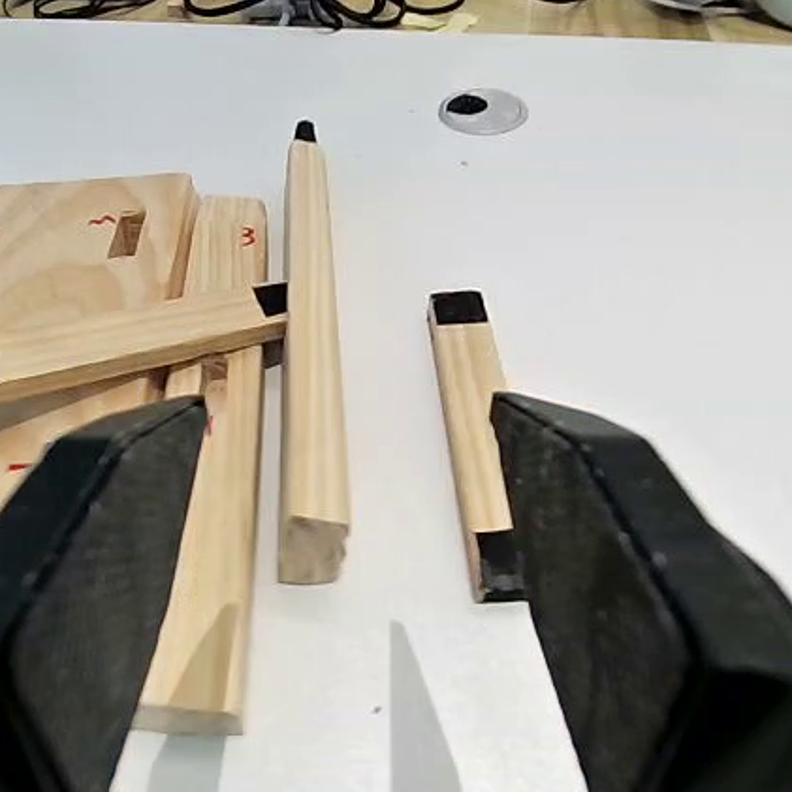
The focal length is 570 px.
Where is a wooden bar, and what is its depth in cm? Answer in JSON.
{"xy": [316, 508], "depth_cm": 16.8}
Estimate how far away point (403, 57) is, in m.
0.434
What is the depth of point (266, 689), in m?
0.166
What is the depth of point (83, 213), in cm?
28.0
